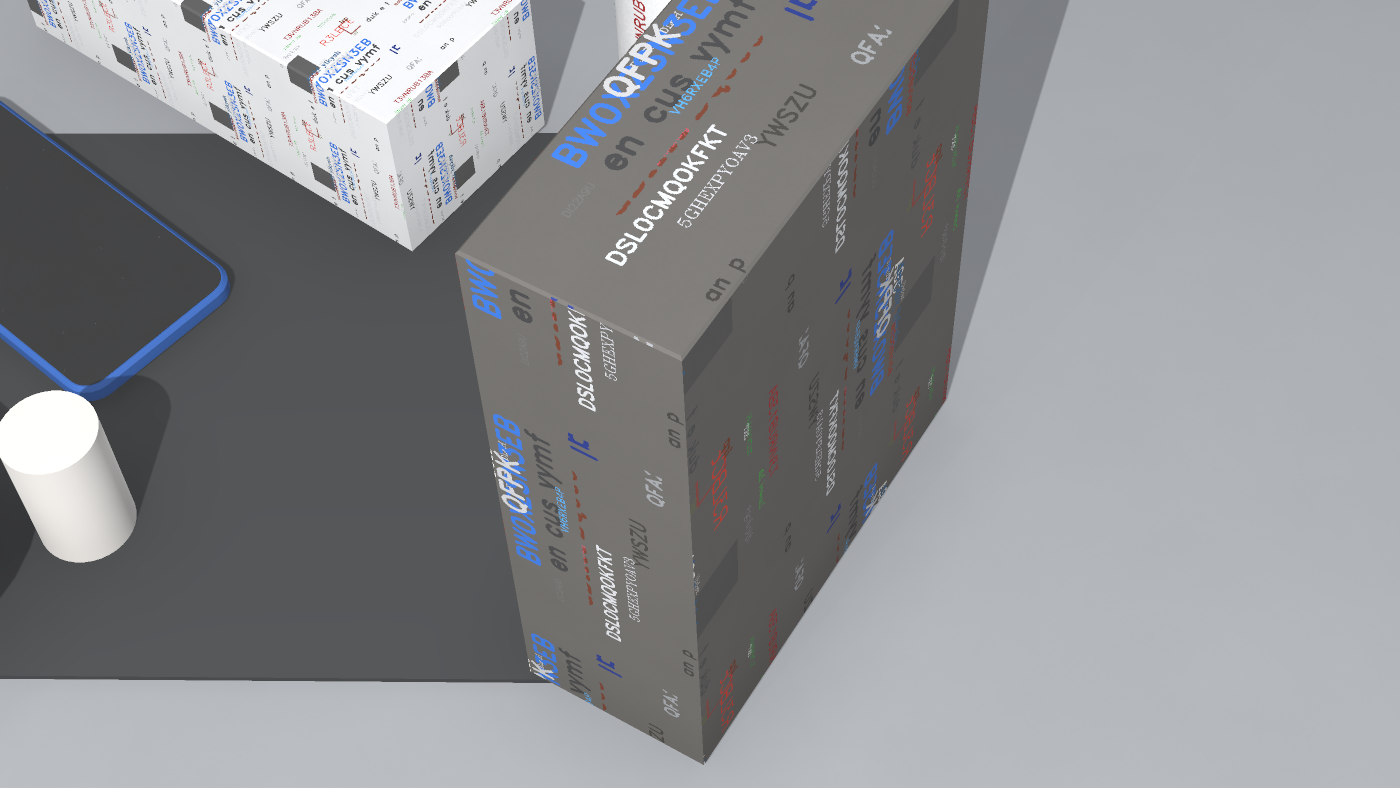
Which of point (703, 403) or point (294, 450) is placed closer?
point (703, 403)

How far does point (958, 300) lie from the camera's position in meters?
0.80

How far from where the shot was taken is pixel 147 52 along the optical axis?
0.84 metres

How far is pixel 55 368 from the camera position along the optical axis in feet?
2.57

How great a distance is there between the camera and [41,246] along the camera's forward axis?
2.678 feet

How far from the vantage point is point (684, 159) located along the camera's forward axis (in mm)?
561

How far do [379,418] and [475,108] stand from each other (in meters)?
0.12

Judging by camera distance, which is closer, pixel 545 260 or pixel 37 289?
pixel 545 260

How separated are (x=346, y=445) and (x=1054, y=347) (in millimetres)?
250

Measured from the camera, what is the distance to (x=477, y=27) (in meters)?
0.79

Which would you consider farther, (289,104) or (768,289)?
(289,104)

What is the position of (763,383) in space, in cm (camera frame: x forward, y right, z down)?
(58.7, 1.7, -0.3)

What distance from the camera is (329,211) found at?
2.734 feet

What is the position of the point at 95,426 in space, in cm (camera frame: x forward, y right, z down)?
(71.4, -19.3, 1.0)

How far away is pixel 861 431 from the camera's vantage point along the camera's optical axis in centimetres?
69.4

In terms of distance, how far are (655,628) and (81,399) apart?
0.21 metres

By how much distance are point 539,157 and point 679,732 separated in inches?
8.22
